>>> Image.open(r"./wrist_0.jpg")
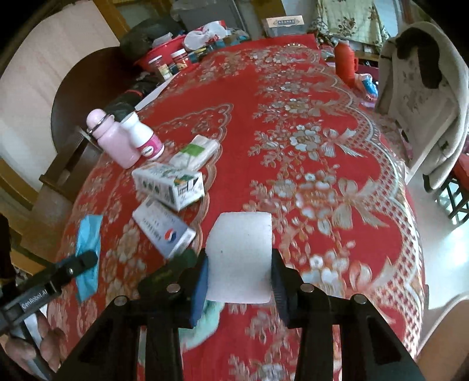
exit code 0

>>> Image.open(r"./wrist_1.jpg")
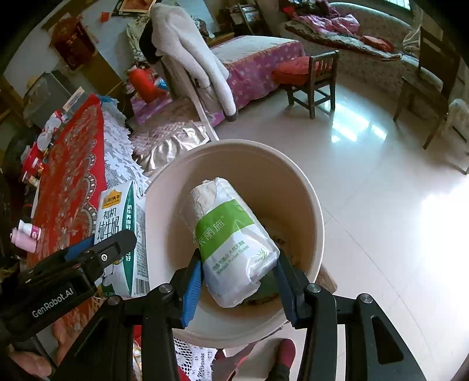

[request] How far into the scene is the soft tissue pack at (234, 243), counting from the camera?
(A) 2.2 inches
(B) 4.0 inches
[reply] B
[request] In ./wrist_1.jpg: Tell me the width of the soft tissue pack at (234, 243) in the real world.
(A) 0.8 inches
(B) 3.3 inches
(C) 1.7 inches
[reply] C
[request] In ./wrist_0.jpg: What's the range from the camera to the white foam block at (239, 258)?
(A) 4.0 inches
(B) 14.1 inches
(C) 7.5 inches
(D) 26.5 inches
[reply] A
